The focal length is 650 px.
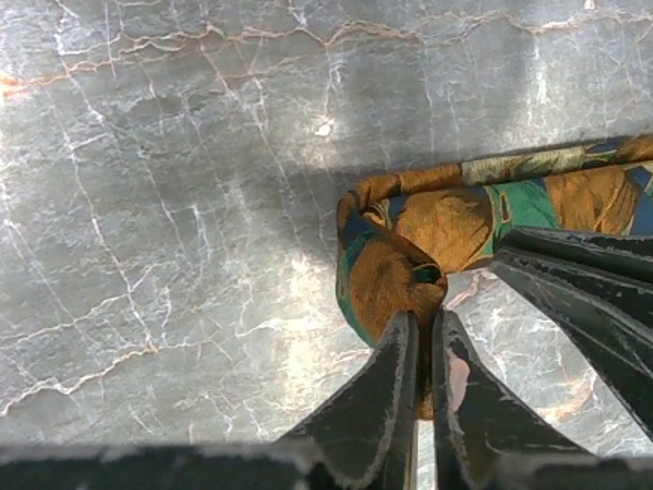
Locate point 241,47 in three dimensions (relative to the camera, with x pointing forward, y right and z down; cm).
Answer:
(18.9, -2.3, -5.6)

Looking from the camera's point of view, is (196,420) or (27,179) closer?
(27,179)

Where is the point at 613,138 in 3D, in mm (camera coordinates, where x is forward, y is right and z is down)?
(236, 111, -41)

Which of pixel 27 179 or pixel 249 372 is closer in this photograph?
pixel 27 179

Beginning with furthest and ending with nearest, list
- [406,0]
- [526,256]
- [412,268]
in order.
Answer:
1. [406,0]
2. [526,256]
3. [412,268]

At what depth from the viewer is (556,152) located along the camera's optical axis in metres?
0.229

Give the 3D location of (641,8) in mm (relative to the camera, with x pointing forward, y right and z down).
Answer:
(223, 116, -88)

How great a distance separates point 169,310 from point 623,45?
18.3 cm

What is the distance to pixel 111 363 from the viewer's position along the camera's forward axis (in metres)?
0.206

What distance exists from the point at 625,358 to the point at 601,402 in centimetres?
12.3

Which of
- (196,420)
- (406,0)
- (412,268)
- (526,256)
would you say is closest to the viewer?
(412,268)

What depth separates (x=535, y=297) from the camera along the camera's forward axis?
18.3 cm

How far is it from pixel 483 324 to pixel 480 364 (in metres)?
0.144

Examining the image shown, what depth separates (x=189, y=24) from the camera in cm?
18.3

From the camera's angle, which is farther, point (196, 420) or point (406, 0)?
point (196, 420)

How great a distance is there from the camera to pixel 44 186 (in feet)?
0.609

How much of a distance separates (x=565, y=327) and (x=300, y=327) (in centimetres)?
8.7

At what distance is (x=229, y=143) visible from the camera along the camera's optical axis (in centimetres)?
19.6

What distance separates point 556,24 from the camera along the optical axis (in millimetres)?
215

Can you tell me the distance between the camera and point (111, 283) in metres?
0.199

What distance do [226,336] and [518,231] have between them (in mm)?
98

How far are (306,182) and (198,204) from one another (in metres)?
0.033

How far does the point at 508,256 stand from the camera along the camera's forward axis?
0.182 m
